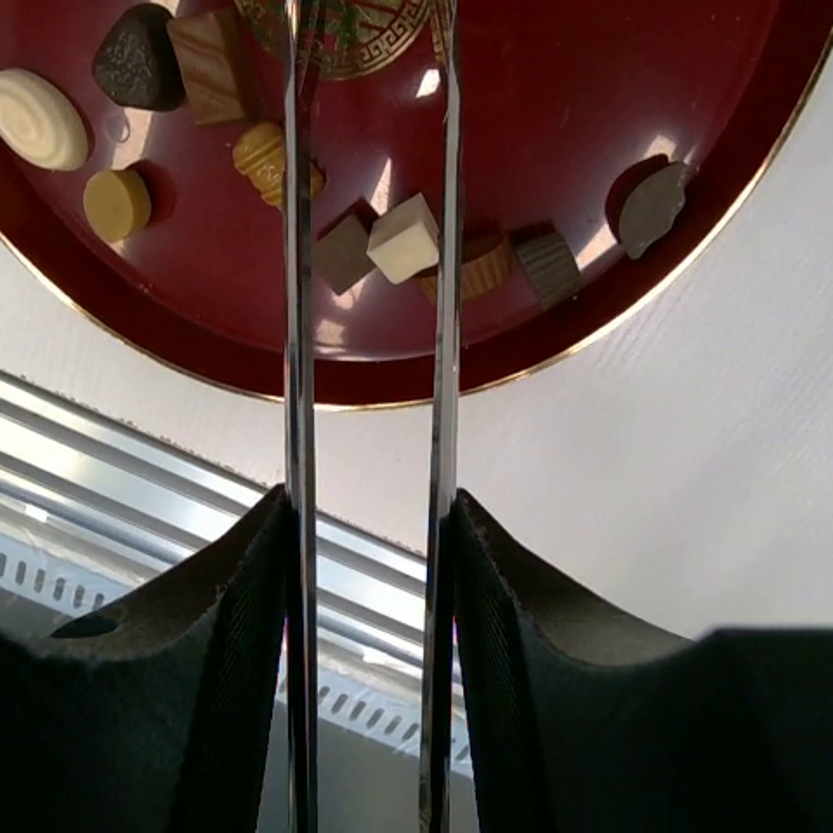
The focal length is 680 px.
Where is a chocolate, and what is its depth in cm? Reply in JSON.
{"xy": [134, 70], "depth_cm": 22.3}
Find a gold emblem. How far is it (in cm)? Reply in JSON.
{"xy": [370, 33], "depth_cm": 22.5}
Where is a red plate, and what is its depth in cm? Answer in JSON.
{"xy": [582, 87], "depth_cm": 22.5}
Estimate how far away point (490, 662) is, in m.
0.079
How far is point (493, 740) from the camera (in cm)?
7.7
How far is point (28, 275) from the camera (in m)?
0.283
